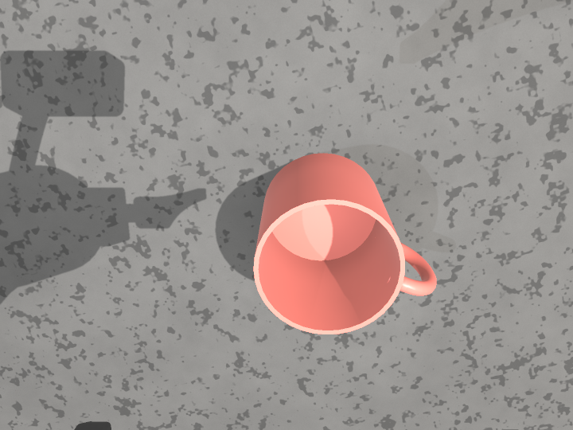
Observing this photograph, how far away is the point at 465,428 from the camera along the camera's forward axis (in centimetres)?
48.8

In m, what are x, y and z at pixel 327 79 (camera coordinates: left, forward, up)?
(-0.029, 0.373, 0.097)

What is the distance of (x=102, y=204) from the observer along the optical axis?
1.350 ft

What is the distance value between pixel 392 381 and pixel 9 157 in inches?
14.63

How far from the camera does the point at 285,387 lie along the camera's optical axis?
0.474 m

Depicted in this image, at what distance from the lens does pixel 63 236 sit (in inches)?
16.64

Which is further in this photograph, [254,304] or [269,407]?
[269,407]

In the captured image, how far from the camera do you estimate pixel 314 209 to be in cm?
40.5

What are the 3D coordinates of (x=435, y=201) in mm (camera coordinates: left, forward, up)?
(-116, 405, 10)

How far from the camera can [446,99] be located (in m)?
0.376

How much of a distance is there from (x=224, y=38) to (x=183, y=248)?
6.61 inches

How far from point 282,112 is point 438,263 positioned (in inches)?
6.97

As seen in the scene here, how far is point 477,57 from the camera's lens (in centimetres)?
36.5

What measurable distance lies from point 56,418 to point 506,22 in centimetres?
51.0

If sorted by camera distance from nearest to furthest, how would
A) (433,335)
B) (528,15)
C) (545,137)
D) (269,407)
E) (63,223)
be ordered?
(528,15), (545,137), (63,223), (433,335), (269,407)

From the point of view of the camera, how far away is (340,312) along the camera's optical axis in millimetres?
347

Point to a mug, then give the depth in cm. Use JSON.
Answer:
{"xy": [331, 248], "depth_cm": 41.8}

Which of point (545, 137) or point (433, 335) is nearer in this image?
point (545, 137)
